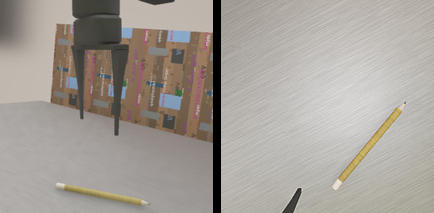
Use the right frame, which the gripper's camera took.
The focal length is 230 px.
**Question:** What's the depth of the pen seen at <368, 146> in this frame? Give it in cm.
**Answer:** 26.2 centimeters

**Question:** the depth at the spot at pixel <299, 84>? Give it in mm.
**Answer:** 271 millimeters

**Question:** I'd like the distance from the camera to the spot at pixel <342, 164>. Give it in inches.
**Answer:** 10.8 inches

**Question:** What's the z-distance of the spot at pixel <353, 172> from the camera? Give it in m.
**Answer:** 0.275 meters

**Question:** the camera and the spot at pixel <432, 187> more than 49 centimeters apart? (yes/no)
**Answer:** No

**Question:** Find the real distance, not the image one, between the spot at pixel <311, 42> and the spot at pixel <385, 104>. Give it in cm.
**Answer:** 11.1 centimeters

